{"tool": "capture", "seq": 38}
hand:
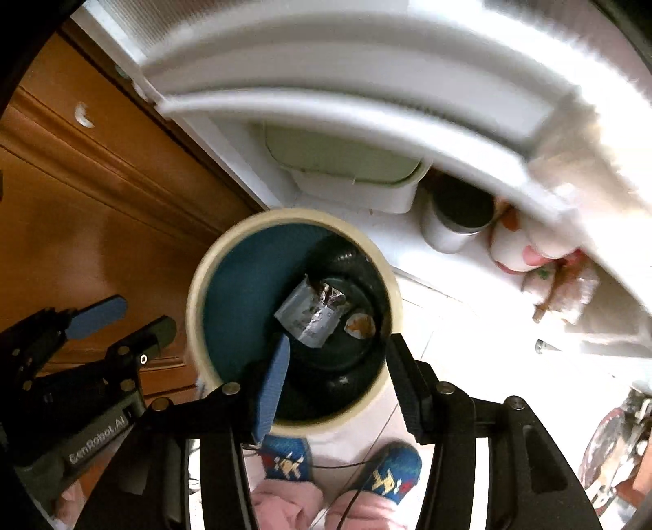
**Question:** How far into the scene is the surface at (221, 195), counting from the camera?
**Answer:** Looks like 33.1 cm.

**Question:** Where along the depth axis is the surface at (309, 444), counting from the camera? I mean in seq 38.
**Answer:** Depth: 42.0 cm.

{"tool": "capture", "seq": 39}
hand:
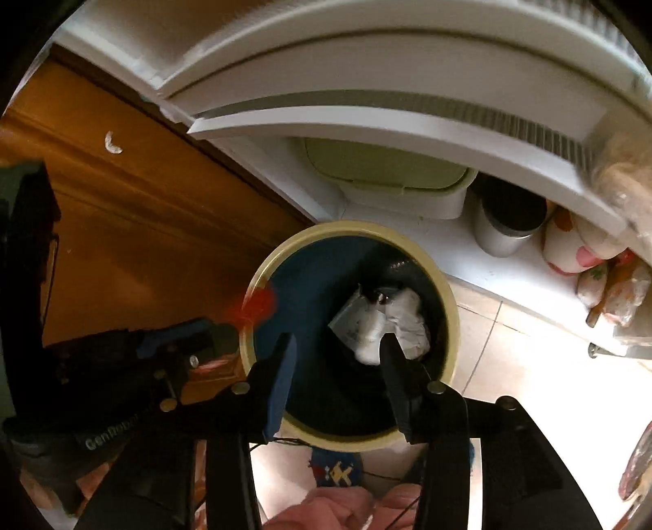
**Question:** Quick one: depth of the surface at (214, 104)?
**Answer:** I'd say 11.8 cm.

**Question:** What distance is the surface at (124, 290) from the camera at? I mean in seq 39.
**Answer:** It's 21.0 cm away.

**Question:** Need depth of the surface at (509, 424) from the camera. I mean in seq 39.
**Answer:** It's about 5.5 cm away.

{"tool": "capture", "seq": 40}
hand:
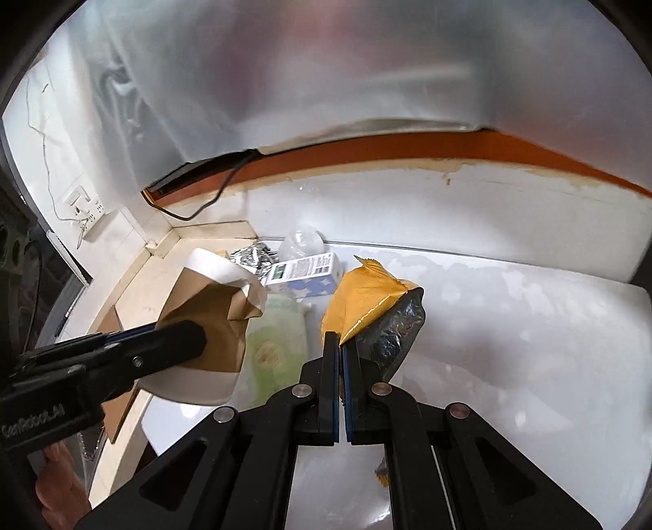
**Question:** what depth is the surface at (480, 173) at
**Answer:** It's about 20.7 cm away.

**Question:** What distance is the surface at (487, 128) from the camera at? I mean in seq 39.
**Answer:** Its depth is about 6.7 cm.

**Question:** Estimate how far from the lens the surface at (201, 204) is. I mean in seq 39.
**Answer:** 26.0 cm from the camera.

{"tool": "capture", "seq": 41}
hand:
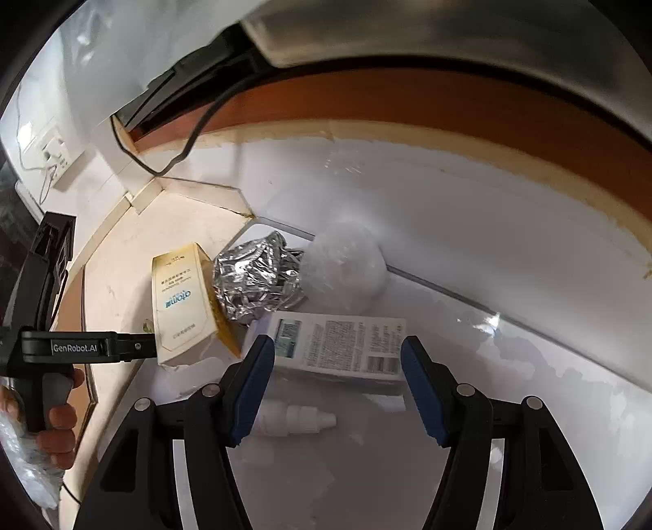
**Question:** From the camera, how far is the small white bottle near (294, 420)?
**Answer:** Maybe 14.9 cm.

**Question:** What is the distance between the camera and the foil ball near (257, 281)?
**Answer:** Somewhere near 19.0 cm.

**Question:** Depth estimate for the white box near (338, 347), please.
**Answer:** Its depth is about 15.0 cm.

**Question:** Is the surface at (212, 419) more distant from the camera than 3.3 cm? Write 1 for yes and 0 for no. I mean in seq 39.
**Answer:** 1

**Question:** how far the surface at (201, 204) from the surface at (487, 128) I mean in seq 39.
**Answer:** Close to 29.3 cm.

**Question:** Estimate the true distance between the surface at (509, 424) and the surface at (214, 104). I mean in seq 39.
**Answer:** Somewhere around 21.6 cm.

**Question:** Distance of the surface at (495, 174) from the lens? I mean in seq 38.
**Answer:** The surface at (495, 174) sits about 7.9 cm away.

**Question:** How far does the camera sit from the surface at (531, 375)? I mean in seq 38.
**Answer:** I'd say 36.8 cm.

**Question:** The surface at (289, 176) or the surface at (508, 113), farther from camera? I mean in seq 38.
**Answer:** The surface at (289, 176), by depth.

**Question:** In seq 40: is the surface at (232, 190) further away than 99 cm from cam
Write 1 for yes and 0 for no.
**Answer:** 0

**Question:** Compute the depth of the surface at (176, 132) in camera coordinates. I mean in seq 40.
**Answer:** The surface at (176, 132) sits about 27.2 cm away.

